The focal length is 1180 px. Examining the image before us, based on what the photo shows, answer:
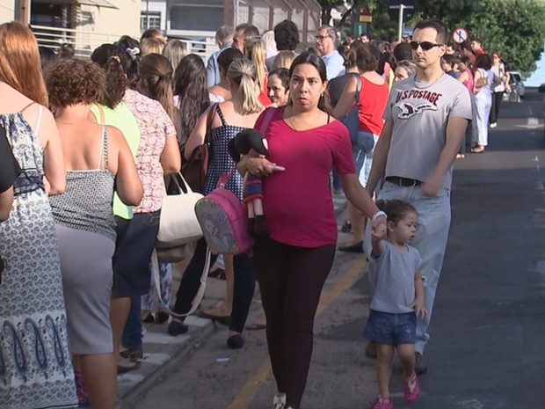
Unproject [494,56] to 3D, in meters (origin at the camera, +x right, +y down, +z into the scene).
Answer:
(4.92, -3.28, 26.14)

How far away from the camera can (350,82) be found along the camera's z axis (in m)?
11.1

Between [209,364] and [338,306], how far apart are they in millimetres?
1924

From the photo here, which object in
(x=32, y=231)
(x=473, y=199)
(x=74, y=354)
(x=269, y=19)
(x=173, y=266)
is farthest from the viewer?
(x=269, y=19)

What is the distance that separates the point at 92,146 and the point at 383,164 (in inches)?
89.2

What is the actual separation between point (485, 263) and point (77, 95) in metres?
6.05

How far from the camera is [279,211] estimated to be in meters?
5.91

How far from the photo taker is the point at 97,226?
5410mm

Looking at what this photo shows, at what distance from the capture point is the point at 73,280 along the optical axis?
532cm

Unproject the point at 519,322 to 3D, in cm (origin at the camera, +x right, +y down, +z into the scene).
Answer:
(176, 84, 837)

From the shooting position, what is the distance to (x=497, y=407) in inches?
253

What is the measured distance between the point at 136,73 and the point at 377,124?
4.86 metres

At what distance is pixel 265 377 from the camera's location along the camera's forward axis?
7.11 meters

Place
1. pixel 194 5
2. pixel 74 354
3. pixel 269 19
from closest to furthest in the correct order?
1. pixel 74 354
2. pixel 269 19
3. pixel 194 5

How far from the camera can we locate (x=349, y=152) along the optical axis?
606 centimetres

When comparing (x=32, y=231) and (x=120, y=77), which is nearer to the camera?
(x=32, y=231)

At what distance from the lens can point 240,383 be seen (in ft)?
23.0

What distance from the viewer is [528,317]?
8.53 metres

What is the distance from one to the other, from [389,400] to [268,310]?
0.87 meters

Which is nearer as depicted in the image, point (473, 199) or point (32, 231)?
point (32, 231)

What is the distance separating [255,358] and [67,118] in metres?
2.60

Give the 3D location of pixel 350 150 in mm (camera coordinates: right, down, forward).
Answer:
(400, -276, 6059)

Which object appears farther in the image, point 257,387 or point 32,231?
point 257,387
